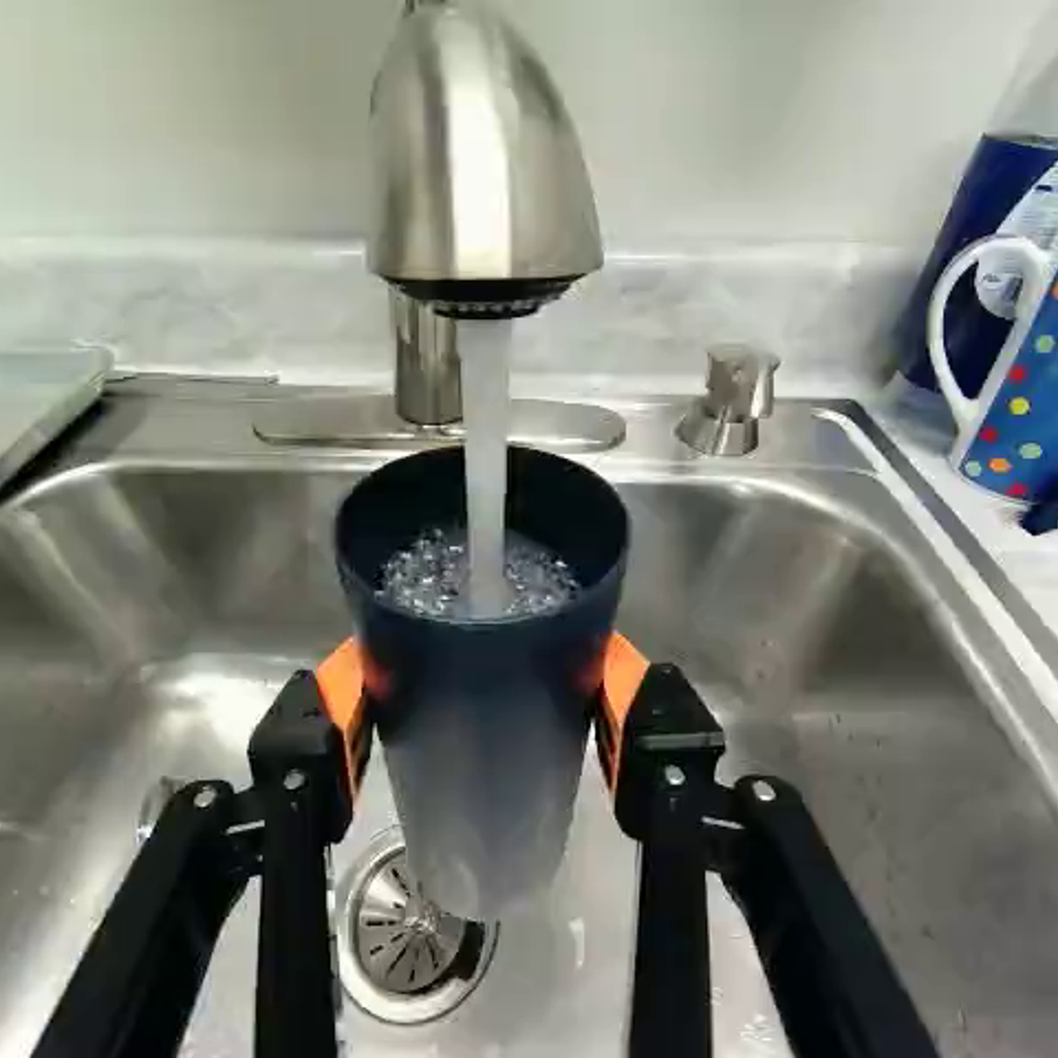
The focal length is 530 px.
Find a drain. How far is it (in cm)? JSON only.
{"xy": [411, 959], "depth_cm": 33.9}
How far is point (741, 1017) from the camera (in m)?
0.31
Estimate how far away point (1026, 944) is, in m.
0.20
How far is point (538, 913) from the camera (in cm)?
35.3
